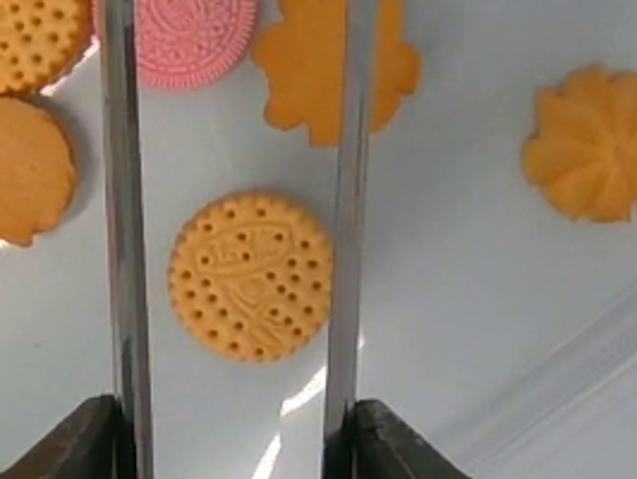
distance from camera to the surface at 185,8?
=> ~10.1 inches
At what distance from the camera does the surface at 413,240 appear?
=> ~10.9 inches
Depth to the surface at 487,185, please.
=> ~10.8 inches
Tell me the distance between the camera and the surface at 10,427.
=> ~10.9 inches
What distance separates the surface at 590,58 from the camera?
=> ~10.7 inches
